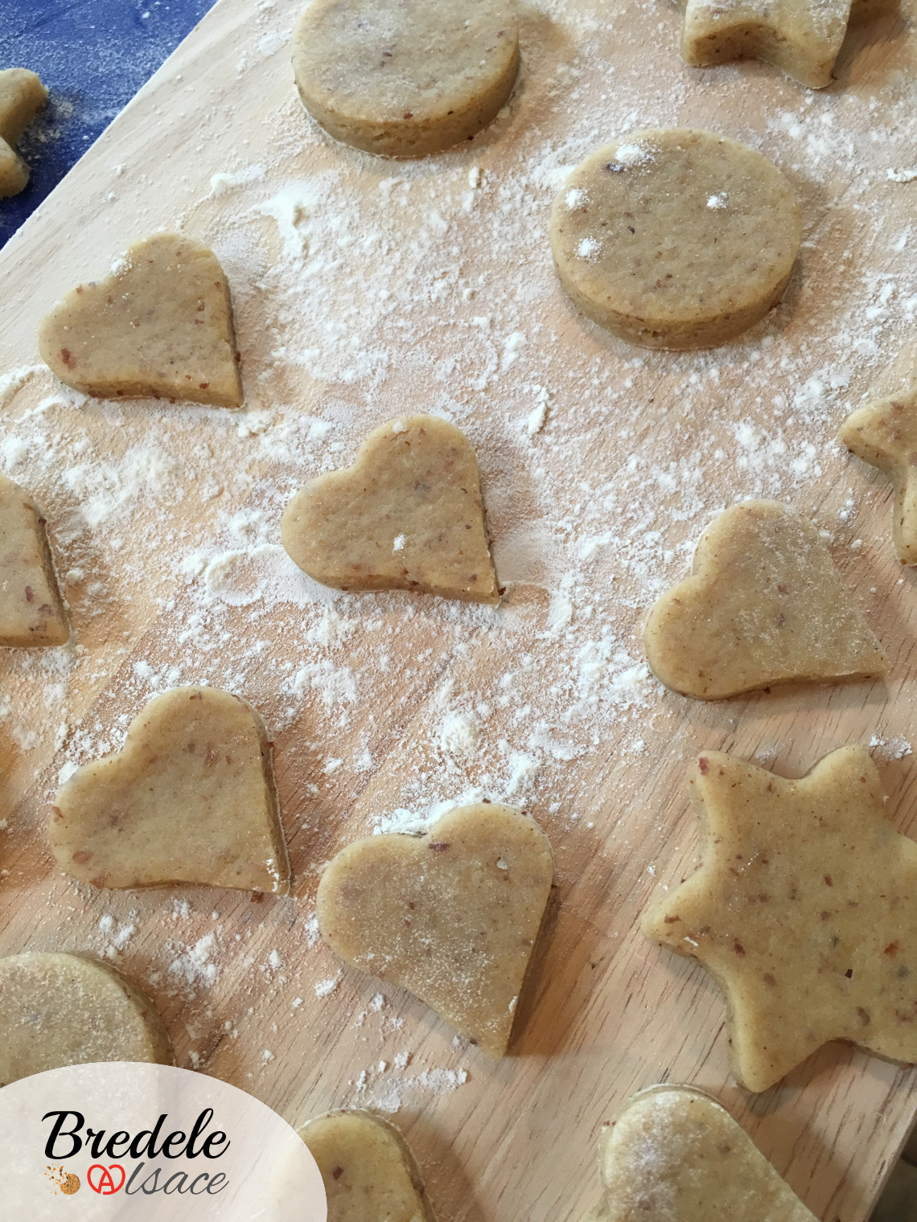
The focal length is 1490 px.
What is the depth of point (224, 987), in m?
0.272
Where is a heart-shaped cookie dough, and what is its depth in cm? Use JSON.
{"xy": [446, 913], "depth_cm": 26.7}
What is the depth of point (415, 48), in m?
0.319
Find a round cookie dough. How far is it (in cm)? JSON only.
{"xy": [675, 237], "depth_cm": 30.2}
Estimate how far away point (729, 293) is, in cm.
29.6
